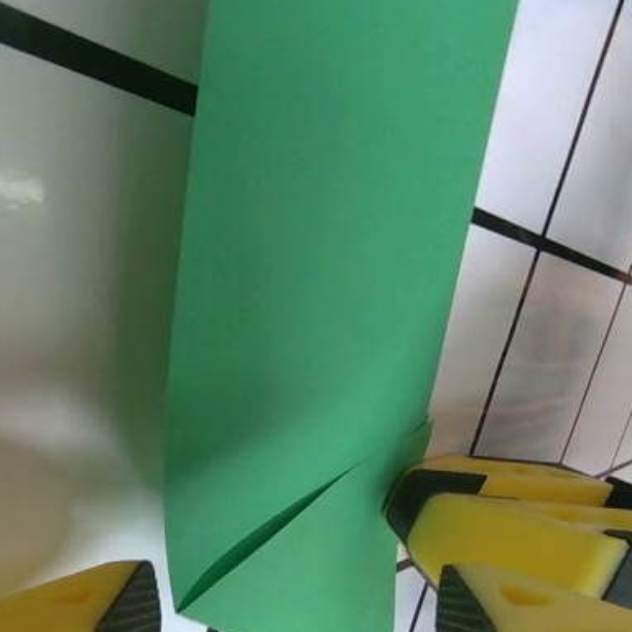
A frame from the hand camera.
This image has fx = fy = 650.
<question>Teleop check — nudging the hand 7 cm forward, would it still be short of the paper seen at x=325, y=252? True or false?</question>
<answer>False.</answer>
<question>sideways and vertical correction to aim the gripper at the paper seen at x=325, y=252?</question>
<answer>Right: 0.5 cm / up: 3.8 cm.</answer>
